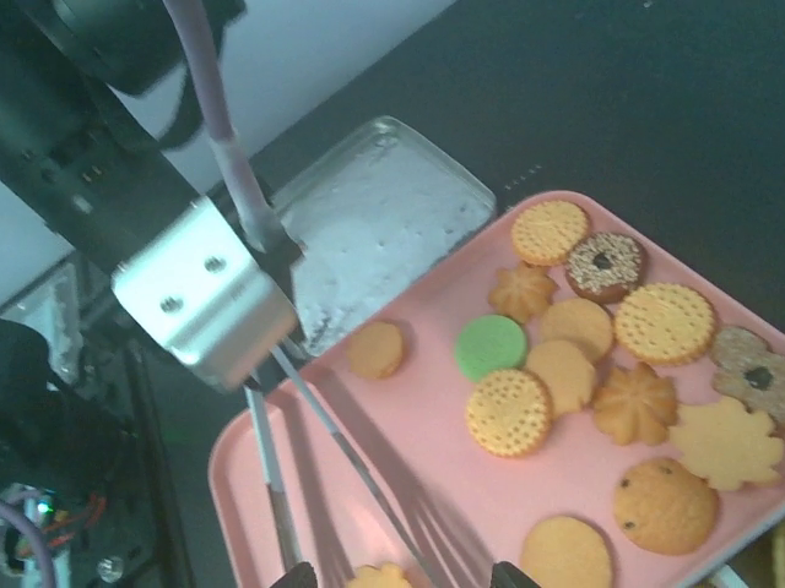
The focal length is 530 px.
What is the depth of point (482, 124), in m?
0.425
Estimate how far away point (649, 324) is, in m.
0.274
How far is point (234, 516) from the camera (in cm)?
32.4
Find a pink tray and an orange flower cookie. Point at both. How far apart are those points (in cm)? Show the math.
Pink tray: at (470, 496), depth ~ 27.6 cm
Orange flower cookie: at (520, 294), depth ~ 31.4 cm
Offset across the image ~ 11.1 cm
Depth offset = 31.4 - 27.6 = 3.8 cm
Distance = sqrt(offset across the image**2 + depth offset**2) = sqrt(11.1**2 + 3.8**2) = 11.7 cm
